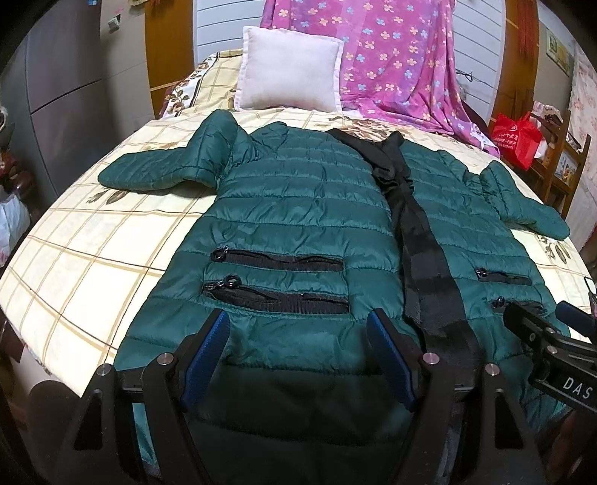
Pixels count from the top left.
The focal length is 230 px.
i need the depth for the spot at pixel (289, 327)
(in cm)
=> 14.5 centimeters.
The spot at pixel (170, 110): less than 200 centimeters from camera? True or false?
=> True.
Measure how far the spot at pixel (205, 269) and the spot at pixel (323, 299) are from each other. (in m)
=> 0.099 meters.
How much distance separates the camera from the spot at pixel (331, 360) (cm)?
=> 12.4 centimeters.
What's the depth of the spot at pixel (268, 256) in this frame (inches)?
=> 7.9 inches.
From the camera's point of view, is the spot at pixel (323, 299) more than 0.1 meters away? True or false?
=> True.
